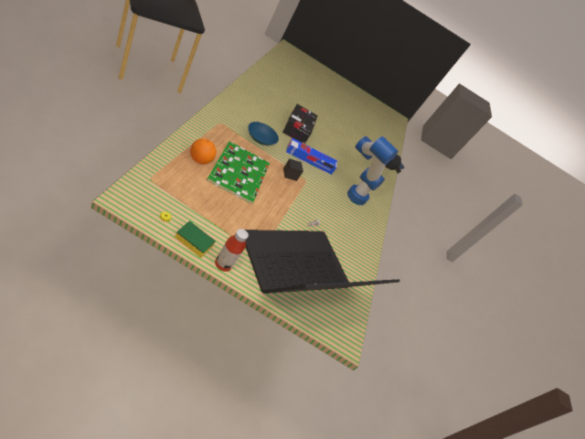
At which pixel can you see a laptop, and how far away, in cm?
[297,262], 125.0 cm

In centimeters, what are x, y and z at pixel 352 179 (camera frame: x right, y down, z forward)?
(23.2, -15.5, 171.5)

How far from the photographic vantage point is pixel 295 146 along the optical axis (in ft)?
5.264

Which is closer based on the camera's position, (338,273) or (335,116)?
(338,273)

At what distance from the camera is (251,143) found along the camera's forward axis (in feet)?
5.114

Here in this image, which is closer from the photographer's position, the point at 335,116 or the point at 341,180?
the point at 341,180

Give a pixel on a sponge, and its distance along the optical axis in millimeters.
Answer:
(195, 239), 1108 millimeters

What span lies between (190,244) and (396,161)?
0.948m

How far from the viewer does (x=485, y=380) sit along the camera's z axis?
2.437 meters

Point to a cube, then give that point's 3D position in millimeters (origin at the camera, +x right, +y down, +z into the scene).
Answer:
(292, 169), at (1, -170, 1488)

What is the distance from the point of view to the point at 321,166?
5.408 feet

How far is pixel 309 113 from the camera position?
177.6cm

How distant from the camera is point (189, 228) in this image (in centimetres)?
112.3

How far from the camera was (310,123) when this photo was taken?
1.729m

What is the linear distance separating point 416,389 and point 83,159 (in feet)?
6.507

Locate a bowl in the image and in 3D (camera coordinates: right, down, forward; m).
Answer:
(262, 133), at (-0.112, -0.321, 1.624)

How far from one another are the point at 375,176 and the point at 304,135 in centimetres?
34.5

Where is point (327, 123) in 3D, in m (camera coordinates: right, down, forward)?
(0.154, -0.426, 1.932)

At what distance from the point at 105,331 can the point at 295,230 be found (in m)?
0.858

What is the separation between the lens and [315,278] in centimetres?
124.3
